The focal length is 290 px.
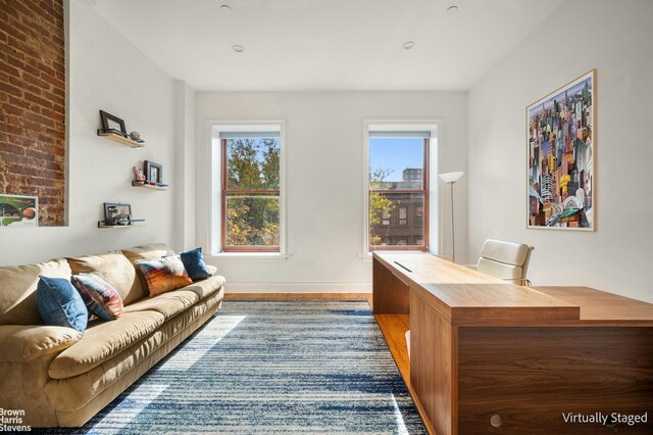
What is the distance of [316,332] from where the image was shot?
2.76 meters

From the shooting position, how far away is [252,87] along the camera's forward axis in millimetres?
4000

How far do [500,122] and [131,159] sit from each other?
413cm

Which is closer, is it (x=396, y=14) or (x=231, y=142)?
(x=396, y=14)

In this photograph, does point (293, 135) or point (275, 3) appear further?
point (293, 135)

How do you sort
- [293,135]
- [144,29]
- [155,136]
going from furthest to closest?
1. [293,135]
2. [155,136]
3. [144,29]

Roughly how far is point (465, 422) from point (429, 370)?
0.92ft

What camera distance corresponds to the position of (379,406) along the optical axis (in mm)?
1699

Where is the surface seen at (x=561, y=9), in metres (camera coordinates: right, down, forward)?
(1.98, -1.74, 2.44)

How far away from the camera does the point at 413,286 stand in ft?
5.44

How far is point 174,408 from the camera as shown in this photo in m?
1.69

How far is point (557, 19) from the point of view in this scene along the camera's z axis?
8.17 feet

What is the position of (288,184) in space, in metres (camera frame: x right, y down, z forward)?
(-0.54, -0.47, 4.12)

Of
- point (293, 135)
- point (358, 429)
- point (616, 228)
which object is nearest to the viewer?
point (358, 429)

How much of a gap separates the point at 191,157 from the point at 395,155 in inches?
117

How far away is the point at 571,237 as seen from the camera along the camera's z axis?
7.70 ft

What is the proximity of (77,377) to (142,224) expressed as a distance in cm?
209

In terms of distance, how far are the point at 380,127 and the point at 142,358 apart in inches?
150

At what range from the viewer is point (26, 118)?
2076mm

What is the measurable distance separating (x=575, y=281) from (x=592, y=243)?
348 millimetres

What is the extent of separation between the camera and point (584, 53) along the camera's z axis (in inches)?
87.9

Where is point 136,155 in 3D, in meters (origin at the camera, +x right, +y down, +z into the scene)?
(-2.06, -0.67, 3.15)

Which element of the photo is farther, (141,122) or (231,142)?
(231,142)
